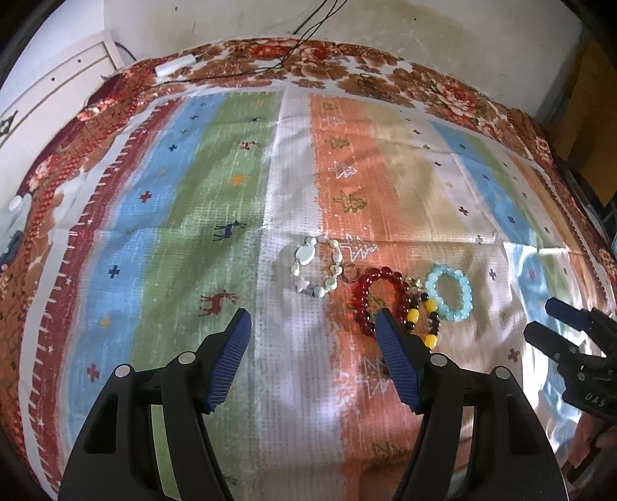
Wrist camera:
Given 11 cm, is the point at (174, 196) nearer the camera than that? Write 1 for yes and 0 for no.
0
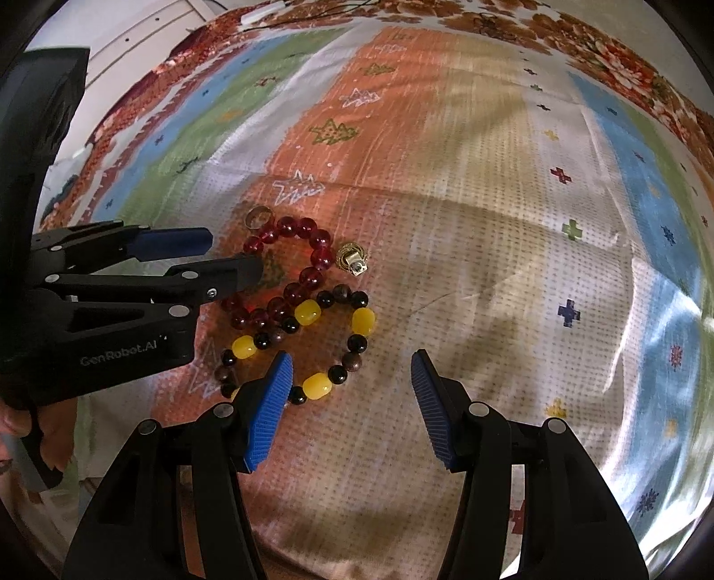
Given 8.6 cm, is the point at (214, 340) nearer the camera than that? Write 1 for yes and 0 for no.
0
